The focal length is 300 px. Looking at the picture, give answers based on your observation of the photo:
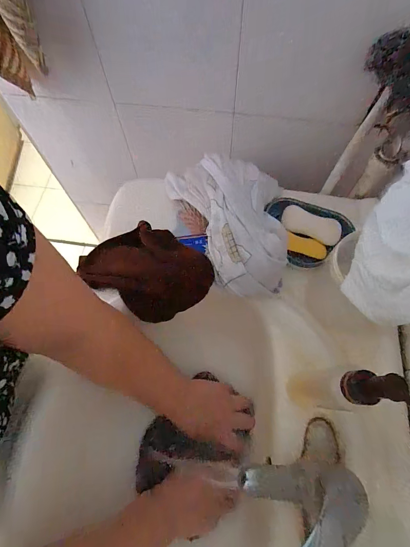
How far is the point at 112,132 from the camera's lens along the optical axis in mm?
602

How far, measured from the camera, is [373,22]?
0.412 meters

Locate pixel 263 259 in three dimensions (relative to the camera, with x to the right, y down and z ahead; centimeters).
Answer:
(7.0, -1.7, 35.5)

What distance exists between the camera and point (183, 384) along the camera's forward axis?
400 millimetres

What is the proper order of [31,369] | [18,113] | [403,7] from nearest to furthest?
1. [31,369]
2. [403,7]
3. [18,113]

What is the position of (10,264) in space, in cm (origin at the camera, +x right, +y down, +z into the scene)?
(-13.2, -0.6, 20.4)

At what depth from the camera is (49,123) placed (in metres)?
0.600

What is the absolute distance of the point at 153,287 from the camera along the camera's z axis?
408 millimetres

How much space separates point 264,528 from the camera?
39.0cm

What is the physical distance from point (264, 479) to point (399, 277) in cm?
24.3

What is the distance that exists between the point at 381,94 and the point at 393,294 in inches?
13.46

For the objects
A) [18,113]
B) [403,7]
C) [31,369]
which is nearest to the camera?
[31,369]

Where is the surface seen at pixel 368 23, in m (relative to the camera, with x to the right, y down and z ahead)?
(0.227, -0.346, 0.414)

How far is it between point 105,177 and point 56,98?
212 millimetres

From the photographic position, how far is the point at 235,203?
37.4cm

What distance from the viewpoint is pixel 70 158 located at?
2.236ft

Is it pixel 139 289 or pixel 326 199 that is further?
pixel 326 199

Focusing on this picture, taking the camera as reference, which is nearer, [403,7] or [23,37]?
[23,37]

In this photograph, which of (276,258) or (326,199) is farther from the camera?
(326,199)

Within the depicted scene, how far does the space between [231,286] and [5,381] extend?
0.256 m

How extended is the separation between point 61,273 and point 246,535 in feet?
1.329

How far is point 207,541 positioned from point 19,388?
31.2cm

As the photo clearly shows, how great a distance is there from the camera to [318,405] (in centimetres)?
38.8
